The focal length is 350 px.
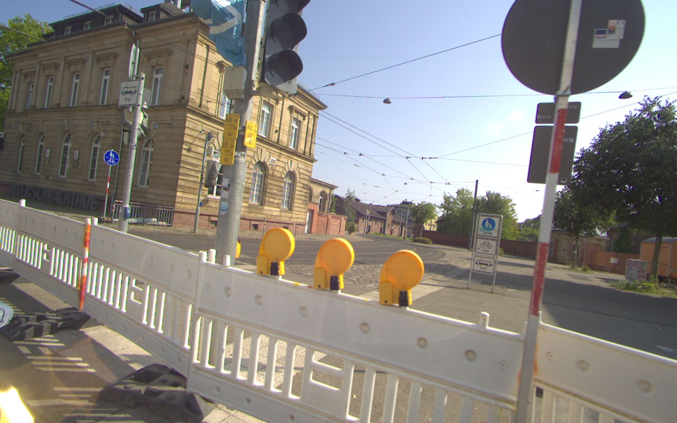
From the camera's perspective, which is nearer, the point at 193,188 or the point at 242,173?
the point at 242,173

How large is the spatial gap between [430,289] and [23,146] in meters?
32.6

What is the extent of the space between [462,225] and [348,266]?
51694 mm

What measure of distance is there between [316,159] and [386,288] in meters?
21.3

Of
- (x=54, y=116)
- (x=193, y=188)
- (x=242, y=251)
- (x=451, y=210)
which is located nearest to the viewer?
(x=242, y=251)

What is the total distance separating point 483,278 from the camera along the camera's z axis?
47.8 ft

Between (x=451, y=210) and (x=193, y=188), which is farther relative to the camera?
(x=451, y=210)

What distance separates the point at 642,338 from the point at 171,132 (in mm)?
19581

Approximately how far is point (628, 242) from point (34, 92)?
229 ft

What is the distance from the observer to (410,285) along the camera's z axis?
31.0 feet

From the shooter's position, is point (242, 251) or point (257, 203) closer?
point (242, 251)

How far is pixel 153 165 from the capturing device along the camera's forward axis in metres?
18.6

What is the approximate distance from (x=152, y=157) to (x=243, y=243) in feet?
62.7

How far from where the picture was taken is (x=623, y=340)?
239 inches

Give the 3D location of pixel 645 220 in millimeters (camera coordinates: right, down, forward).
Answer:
(15069, -27, 17174)

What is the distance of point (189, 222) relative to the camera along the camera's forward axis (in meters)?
18.3

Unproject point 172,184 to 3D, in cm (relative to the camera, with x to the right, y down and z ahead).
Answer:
(-852, -178, 1775)

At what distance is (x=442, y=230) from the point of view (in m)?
63.0

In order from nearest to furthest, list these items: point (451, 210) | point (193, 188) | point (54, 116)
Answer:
point (193, 188) < point (54, 116) < point (451, 210)

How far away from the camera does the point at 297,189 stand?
26.7 m

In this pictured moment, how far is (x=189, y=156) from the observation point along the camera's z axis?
18.0m

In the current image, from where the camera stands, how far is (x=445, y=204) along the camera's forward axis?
6286 centimetres

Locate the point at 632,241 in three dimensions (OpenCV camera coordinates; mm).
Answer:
(42747, 2907, 50861)
